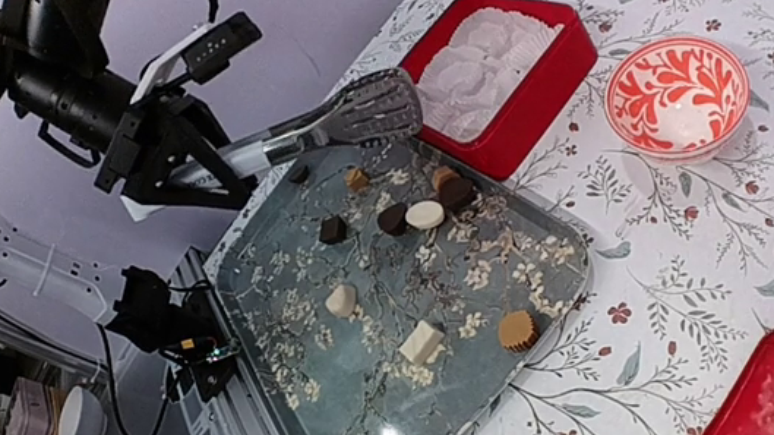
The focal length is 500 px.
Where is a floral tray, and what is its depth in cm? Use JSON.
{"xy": [335, 378], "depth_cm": 47.0}
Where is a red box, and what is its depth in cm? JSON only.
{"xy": [495, 154], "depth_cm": 41.7}
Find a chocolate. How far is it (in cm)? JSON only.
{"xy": [391, 220], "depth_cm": 48.5}
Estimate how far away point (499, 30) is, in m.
0.491
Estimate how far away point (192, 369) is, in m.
0.651
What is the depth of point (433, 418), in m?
0.381
